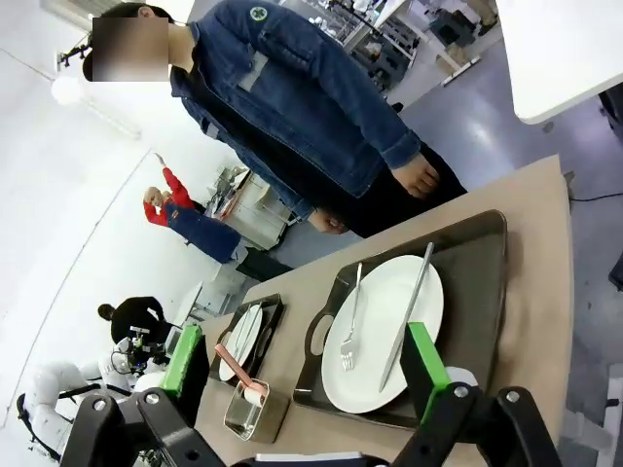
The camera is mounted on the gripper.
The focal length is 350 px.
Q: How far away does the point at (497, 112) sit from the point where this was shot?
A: approximately 1.96 meters
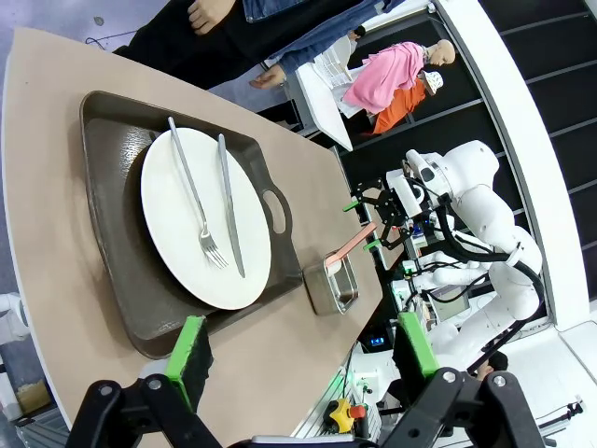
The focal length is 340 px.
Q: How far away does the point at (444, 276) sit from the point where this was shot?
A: approximately 2.06 meters
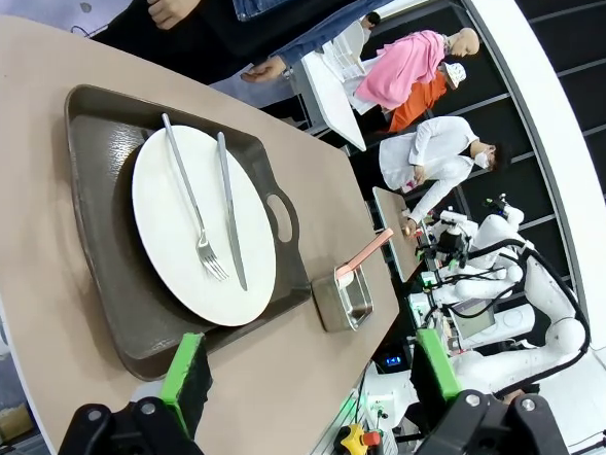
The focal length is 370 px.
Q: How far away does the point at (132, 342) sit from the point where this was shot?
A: approximately 0.31 meters
